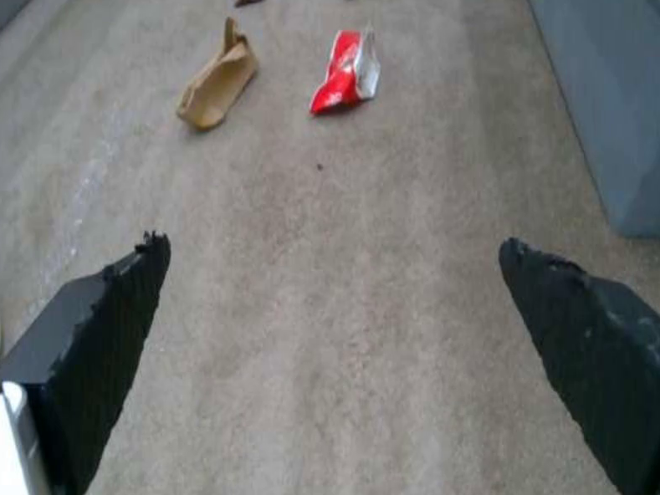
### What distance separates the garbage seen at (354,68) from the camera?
Roughly 628 mm.

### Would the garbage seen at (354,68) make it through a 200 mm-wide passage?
yes

